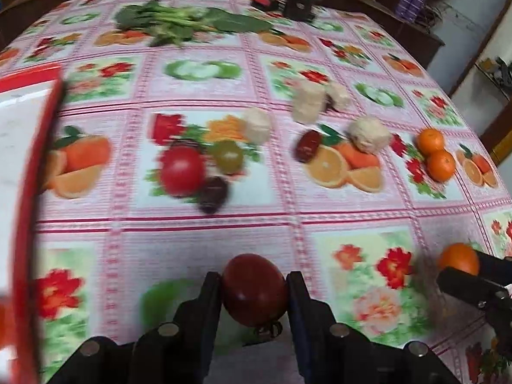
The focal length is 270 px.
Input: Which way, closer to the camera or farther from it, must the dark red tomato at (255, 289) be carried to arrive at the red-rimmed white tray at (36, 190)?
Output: farther
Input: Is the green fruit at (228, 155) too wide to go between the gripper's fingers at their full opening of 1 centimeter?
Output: Yes
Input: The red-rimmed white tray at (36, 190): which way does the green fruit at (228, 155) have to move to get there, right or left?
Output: left
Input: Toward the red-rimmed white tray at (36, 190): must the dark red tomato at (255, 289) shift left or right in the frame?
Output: left
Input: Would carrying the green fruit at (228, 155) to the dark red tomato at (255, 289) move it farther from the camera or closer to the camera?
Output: closer
